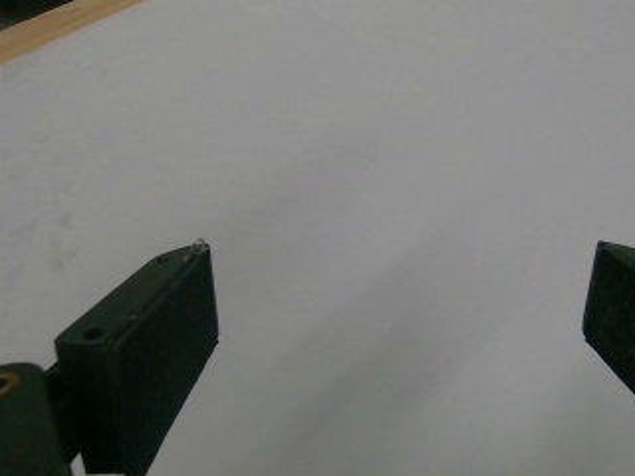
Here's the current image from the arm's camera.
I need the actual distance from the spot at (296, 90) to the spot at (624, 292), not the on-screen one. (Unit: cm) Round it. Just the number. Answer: 22
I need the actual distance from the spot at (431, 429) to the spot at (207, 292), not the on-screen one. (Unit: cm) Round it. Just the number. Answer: 10
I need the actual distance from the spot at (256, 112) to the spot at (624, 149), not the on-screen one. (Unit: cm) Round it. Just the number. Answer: 20
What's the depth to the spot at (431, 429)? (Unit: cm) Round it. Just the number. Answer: 15
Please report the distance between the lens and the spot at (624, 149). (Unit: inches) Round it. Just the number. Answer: 8
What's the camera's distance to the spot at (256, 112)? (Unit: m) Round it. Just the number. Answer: 0.25
